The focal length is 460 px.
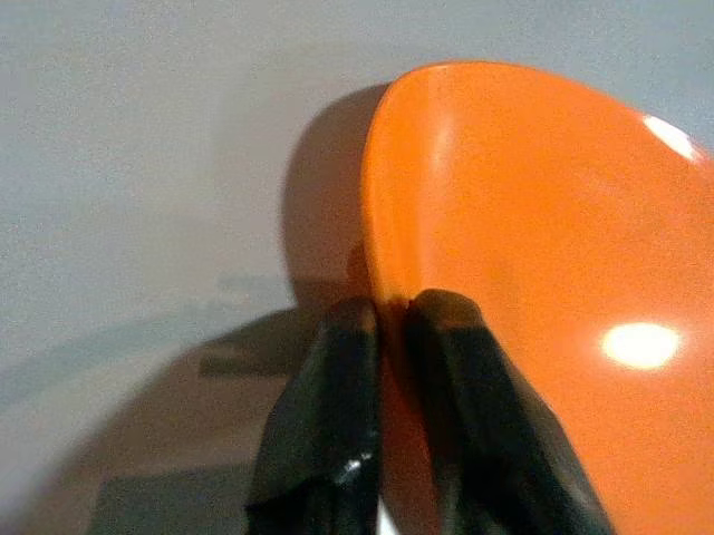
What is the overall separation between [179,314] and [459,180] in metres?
0.09

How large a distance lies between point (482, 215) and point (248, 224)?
0.236 ft

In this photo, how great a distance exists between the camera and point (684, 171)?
0.644 ft

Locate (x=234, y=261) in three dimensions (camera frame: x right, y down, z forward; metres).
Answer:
(-0.029, -0.001, 0.102)

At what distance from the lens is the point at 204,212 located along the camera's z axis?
10.3 centimetres

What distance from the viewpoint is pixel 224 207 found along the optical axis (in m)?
0.11

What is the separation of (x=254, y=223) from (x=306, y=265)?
0.02 metres

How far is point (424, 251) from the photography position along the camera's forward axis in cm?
11.8

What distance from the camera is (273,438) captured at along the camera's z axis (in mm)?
66

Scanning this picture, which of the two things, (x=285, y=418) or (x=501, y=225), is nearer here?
(x=285, y=418)

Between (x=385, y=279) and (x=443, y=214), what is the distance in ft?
0.14

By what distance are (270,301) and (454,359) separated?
0.05 meters

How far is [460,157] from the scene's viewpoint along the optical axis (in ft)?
0.47

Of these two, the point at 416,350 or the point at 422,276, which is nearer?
the point at 416,350

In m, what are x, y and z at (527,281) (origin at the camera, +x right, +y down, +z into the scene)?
(0.049, 0.004, 0.136)

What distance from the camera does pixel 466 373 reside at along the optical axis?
0.226 feet

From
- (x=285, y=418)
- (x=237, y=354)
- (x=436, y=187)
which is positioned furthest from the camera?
(x=436, y=187)

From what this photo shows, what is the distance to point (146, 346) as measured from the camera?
3.48 inches

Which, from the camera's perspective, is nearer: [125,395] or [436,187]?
[125,395]

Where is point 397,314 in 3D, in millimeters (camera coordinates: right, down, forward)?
(7, 10, 94)

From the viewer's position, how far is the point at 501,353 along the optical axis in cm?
7.5

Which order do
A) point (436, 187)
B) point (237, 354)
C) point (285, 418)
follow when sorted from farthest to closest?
1. point (436, 187)
2. point (237, 354)
3. point (285, 418)

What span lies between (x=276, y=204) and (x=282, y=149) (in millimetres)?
17
